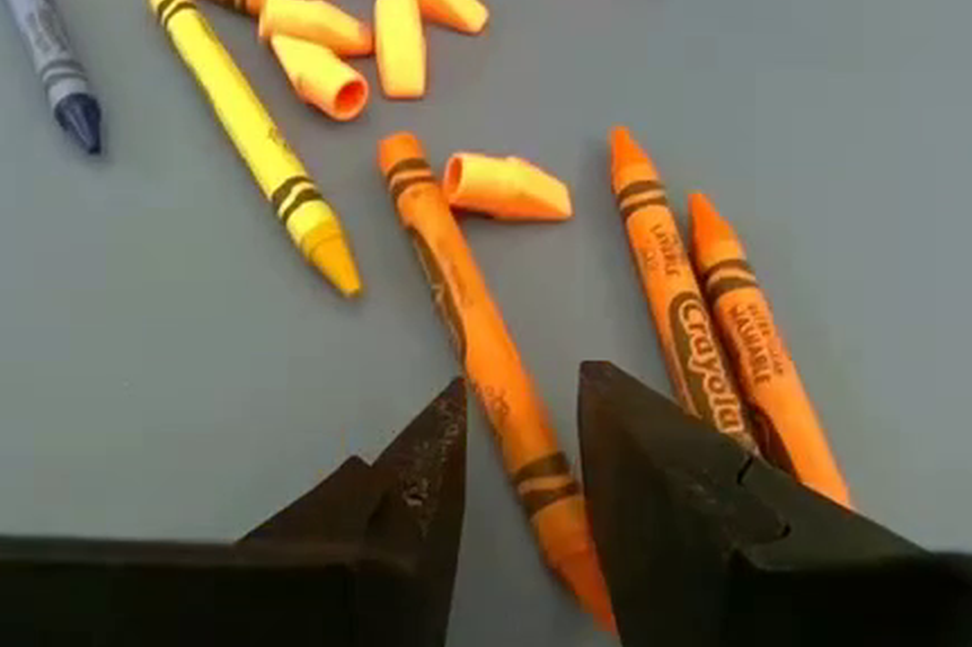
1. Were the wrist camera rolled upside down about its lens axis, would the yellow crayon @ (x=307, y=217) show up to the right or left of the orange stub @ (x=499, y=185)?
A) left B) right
B
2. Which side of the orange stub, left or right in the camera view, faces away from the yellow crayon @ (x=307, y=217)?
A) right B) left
A
